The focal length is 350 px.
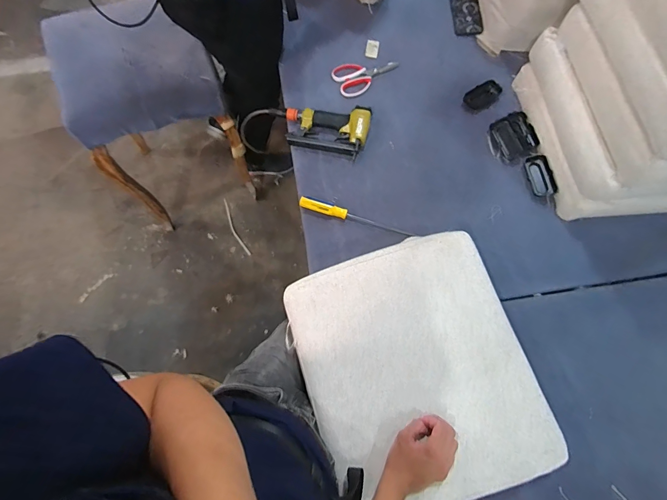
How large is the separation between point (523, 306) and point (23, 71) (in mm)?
2881

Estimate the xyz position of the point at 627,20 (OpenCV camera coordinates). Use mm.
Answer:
(585, -456, 687)

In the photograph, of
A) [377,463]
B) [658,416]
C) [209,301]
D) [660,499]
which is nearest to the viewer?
[377,463]

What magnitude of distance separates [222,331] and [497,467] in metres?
1.24

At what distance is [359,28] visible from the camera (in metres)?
1.06

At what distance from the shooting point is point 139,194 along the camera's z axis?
1435 millimetres

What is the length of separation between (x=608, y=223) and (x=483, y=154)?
0.35m

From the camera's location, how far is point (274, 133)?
1395 mm

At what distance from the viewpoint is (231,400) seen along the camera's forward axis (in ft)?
1.73

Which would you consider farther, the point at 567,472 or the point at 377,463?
the point at 567,472

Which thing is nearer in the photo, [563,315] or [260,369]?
[260,369]

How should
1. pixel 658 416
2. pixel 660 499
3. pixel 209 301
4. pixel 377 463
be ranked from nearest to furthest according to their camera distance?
1. pixel 377 463
2. pixel 660 499
3. pixel 658 416
4. pixel 209 301

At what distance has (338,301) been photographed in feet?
2.29

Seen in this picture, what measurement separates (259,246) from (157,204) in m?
0.50

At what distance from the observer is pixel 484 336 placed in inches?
26.55

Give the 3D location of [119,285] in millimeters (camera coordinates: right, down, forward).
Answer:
(-988, 165, 1591)

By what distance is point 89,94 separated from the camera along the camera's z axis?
3.447 feet

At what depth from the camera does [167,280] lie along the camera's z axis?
1.63 meters

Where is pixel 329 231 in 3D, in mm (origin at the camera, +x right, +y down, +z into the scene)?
(-9, -45, 844)

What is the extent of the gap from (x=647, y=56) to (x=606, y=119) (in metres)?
0.13

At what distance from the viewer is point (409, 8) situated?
1092 millimetres

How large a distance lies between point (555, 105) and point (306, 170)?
635 mm

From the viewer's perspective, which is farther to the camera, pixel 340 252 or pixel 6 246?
pixel 6 246
